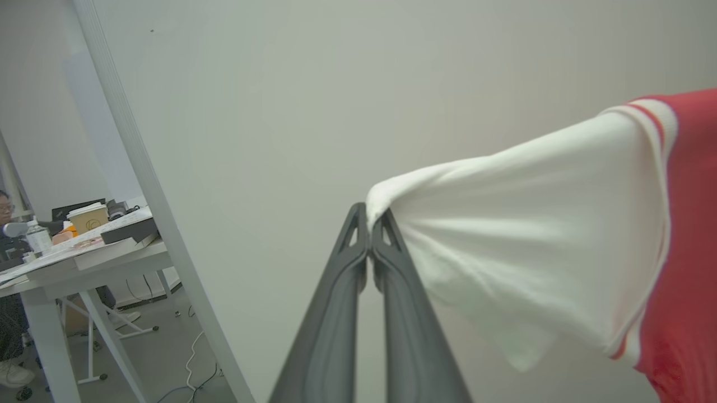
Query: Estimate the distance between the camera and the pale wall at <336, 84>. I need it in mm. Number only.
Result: 227
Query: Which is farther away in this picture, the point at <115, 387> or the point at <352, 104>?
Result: point at <115, 387>
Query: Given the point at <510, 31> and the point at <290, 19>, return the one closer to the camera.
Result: point at <290, 19>
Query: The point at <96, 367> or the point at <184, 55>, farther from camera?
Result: point at <96, 367>
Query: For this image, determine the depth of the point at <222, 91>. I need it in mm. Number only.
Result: 214
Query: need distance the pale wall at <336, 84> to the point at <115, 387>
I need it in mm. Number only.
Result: 1831
